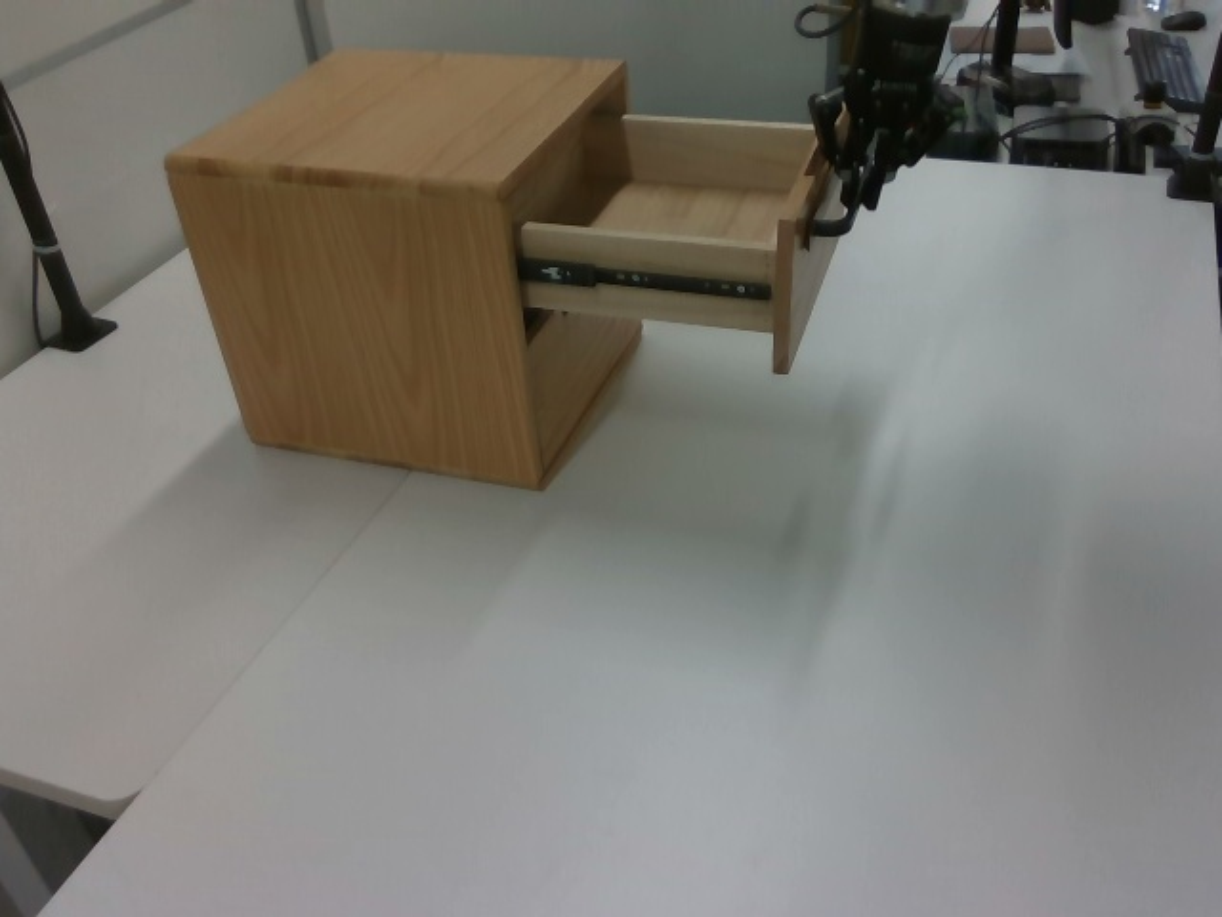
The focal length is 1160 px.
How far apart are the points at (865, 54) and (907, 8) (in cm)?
5.5
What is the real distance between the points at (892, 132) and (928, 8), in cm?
11.8
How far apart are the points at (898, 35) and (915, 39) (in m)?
0.015
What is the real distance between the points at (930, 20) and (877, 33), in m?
0.044
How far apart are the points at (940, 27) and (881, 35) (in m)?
0.051
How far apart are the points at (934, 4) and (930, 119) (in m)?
0.122
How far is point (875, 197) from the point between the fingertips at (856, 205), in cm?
2.1
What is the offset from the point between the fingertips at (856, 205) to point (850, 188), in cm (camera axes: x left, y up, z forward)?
1.0, 1.1, -2.1
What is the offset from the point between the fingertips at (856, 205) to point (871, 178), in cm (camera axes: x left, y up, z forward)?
-1.2, 2.3, -1.0
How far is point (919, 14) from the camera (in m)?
0.963
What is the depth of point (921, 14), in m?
0.963
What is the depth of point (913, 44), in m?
0.971
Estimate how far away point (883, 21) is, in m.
0.971
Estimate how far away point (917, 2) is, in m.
0.945
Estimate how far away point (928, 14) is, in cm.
96.4
